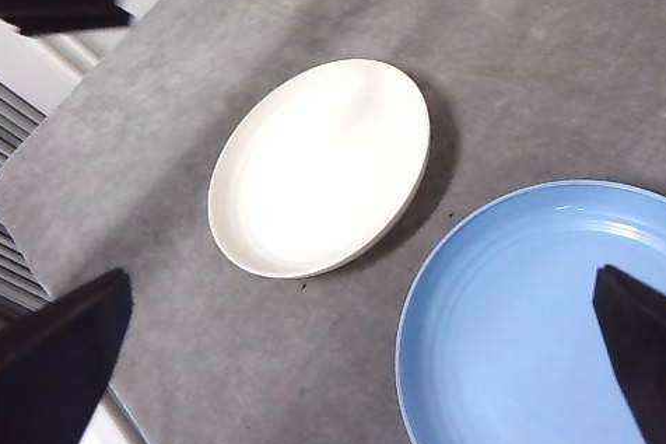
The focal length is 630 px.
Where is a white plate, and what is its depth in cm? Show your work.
Location: (319, 164)
Endpoints: (230, 259), (410, 79)
Apparent size = √((410 - 230)² + (259 - 79)²) = 255 px
Real size ≈ 19.7 cm
Depth = focal length × real size / apparent size = 630 × 19.7 / 255 = 48.7 cm
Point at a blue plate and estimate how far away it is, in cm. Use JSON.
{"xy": [577, 320], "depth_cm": 36.0}
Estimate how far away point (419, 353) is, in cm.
37.8
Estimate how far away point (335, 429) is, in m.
0.393
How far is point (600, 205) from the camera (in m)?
0.379
